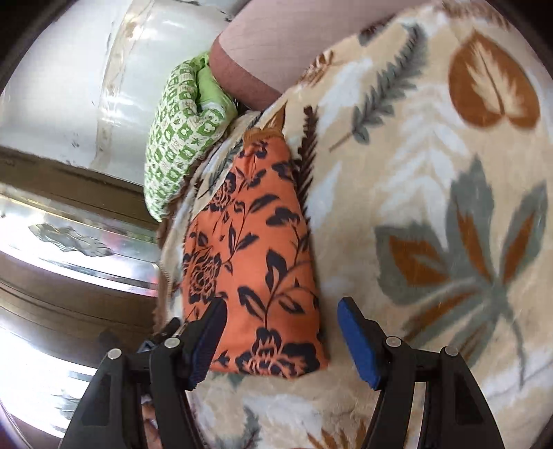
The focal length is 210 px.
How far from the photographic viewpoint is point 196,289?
0.261m

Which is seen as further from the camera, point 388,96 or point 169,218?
point 169,218

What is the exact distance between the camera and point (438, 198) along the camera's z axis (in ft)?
0.394

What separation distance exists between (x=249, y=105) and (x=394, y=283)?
0.492 meters

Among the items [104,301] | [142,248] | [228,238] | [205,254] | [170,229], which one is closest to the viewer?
[228,238]

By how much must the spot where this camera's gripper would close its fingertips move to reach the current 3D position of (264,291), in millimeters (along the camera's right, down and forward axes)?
(-14, 3, 39)

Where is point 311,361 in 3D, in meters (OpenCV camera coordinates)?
(0.023, 0.088, 0.140)

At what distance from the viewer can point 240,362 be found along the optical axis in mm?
169

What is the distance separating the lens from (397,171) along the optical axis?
5.89 inches

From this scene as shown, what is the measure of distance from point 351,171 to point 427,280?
122mm

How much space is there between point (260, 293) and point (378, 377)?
0.122 m

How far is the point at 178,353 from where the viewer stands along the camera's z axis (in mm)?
70

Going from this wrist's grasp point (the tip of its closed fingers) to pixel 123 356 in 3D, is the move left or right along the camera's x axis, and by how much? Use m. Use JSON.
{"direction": "left", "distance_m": 0.066}

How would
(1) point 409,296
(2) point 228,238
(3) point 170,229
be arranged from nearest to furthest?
(1) point 409,296, (2) point 228,238, (3) point 170,229

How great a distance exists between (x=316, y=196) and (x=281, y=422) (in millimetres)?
240

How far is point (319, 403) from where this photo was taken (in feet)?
0.459

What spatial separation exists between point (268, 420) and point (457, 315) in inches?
8.10

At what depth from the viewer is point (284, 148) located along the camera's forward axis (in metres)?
0.238

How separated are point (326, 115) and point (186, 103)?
0.363m

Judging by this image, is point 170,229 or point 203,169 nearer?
point 203,169

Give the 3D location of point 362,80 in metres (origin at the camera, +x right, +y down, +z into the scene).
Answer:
(0.102, -0.201, 0.192)

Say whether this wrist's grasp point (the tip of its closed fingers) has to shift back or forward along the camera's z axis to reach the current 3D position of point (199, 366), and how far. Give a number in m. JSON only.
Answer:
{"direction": "back", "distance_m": 0.056}

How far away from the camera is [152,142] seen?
1.598 ft

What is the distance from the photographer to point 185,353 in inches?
2.79

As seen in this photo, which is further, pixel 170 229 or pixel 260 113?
pixel 170 229

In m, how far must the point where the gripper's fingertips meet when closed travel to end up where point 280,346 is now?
0.046

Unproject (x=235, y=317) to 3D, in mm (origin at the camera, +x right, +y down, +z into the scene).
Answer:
(-41, 69, 186)
